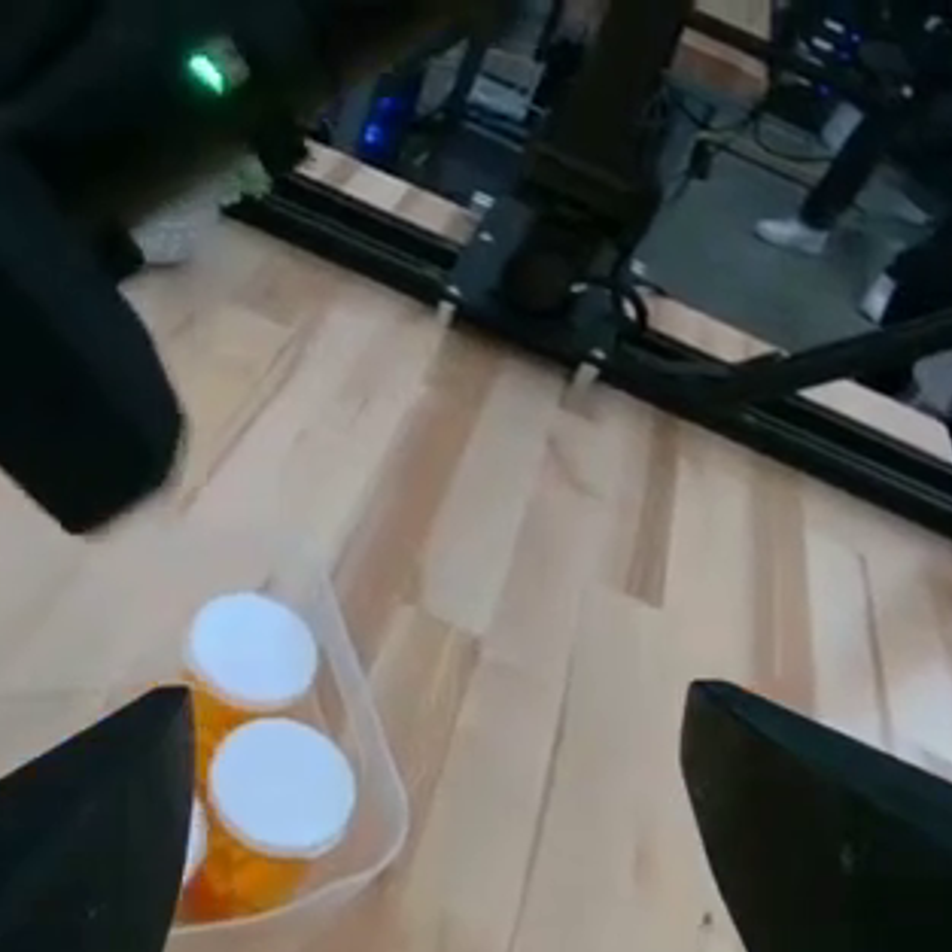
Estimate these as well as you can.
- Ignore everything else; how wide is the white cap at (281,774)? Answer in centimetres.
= 4.5
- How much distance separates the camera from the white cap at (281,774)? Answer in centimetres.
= 30.1
